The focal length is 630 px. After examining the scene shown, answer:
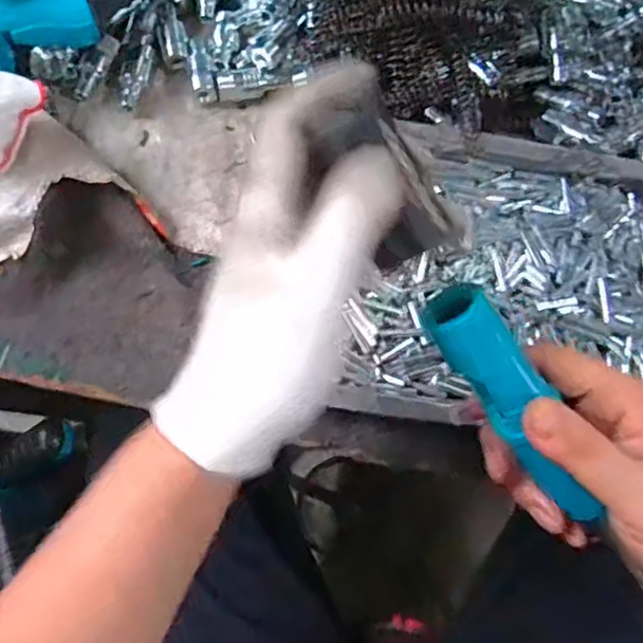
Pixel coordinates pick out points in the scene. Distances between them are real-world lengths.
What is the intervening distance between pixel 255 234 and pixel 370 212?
43mm

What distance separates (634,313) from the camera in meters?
0.403

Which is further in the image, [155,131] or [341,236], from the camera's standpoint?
[155,131]

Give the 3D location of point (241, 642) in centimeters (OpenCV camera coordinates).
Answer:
(-6.0, 22.6, 49.9)

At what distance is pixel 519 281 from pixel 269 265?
8.86 inches

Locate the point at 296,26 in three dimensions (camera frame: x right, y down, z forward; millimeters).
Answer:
(-18, -216, 432)

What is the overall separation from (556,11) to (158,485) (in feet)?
1.308

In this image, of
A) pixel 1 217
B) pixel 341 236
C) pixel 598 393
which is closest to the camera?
pixel 341 236

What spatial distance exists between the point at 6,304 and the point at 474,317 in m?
0.284

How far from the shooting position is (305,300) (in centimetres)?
22.4

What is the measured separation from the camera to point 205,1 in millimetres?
436

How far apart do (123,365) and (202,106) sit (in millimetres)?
193

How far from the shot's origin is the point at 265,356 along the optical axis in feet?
0.759

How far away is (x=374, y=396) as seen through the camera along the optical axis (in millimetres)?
376

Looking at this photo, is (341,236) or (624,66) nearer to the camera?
(341,236)

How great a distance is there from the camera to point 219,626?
492 mm

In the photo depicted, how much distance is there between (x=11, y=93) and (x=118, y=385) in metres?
0.184

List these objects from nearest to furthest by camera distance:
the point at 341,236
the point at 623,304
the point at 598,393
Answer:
the point at 341,236 → the point at 598,393 → the point at 623,304

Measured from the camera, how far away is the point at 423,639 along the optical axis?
60.7 cm

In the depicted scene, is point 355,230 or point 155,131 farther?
point 155,131

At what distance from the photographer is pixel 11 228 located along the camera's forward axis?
371 millimetres

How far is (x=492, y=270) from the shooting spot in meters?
0.402

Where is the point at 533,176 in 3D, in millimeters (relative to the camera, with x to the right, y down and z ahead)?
(138, -97, 410)
